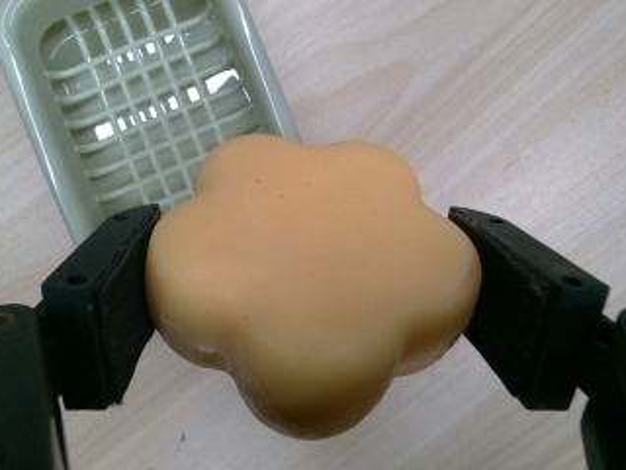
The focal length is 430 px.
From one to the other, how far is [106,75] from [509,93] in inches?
6.56

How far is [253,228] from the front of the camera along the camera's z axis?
0.081 metres

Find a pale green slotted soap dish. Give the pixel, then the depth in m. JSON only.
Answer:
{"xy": [90, 93], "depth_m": 0.162}

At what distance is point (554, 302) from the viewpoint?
0.073 metres

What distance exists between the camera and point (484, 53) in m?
0.185

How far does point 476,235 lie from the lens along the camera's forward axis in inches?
3.66

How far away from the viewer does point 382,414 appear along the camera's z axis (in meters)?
0.182

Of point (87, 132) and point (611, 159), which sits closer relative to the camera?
point (87, 132)

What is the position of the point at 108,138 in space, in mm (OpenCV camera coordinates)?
(-82, -39, 163)

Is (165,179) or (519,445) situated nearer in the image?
(165,179)

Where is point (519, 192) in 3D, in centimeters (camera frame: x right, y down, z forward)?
(8.7, -1.8, 18.7)

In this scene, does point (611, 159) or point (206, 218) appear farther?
point (611, 159)

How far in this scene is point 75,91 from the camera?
161 mm

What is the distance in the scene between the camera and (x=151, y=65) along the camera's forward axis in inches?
6.51

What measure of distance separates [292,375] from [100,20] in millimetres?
163

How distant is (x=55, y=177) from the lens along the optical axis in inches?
5.48

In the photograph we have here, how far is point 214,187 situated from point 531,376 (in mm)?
70
